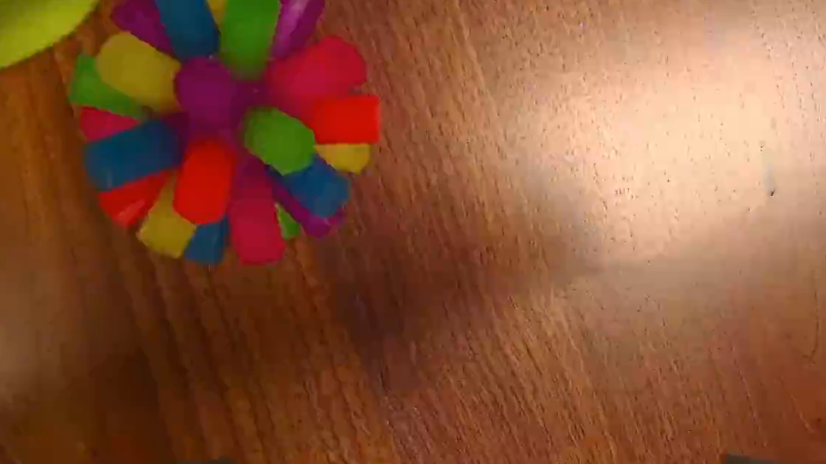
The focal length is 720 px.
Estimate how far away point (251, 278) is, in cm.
22.3
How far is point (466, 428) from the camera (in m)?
0.23
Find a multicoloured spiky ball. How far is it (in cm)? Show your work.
Pixel: (230, 122)
Opposite edges: (86, 150), (363, 84)
Apparent span = √((363 − 86)² + (150 − 84)²) = 285 px
Real span ≈ 6.4 cm
Distance = focal length × real span ÷ apparent span = 720 × 6.4 ÷ 285 = 16.2 cm
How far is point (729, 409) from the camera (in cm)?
23.6
